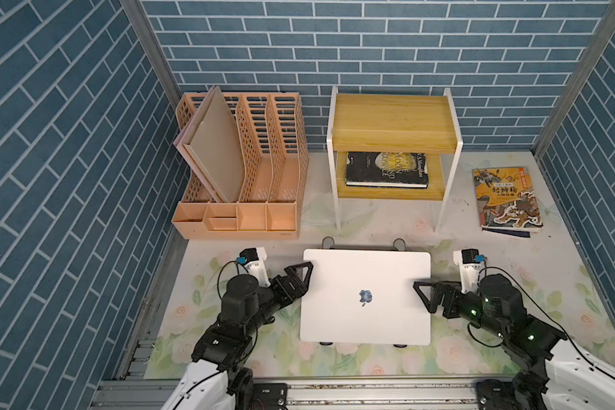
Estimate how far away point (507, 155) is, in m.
1.247
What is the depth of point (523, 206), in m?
1.052
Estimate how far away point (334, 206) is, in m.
0.932
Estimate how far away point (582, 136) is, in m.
1.053
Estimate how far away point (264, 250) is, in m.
0.776
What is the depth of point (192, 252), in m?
0.986
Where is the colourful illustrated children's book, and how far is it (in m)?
(506, 199), 1.086 m
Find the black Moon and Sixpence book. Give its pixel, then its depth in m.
(387, 170), 0.937 m
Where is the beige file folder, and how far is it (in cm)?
(215, 144), 99.3 cm
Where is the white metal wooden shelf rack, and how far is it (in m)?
(358, 123), 0.836 m
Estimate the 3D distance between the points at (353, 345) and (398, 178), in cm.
41.8
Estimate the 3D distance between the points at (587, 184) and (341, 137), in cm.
73.9
